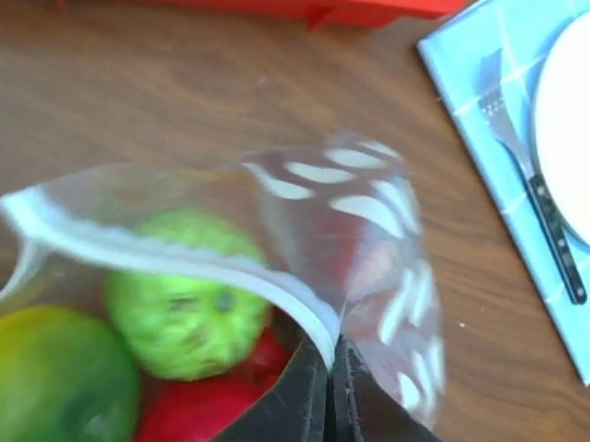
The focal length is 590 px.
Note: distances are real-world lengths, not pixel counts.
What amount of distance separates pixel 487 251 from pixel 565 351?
11.7cm

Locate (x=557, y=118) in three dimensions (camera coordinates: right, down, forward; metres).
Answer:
(0.207, -0.081, 0.458)

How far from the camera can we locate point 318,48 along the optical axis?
400mm

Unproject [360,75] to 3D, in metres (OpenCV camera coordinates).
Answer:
(0.045, -0.098, 0.409)

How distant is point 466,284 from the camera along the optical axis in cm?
43.2

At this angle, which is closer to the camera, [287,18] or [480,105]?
[287,18]

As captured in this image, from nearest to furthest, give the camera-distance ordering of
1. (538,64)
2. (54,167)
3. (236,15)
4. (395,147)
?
1. (54,167)
2. (236,15)
3. (395,147)
4. (538,64)

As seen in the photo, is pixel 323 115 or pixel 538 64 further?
pixel 538 64

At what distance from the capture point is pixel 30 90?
0.336 m

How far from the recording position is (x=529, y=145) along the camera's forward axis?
454 mm

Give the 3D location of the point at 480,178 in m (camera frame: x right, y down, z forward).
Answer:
(0.140, -0.032, 0.441)

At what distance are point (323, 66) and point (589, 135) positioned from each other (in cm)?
23.4

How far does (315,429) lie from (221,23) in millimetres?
331

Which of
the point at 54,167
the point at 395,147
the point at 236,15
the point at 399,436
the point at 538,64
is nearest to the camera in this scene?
the point at 399,436

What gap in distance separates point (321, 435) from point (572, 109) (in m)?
0.456

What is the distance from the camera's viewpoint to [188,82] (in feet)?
1.204

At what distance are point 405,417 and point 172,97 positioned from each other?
0.998 feet

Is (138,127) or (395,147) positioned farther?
(395,147)

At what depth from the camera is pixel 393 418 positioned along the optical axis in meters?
0.090

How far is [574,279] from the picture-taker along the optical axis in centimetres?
45.8

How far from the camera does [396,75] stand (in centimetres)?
42.0

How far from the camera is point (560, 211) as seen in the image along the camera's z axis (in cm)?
45.1

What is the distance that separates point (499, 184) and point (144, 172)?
0.256 m
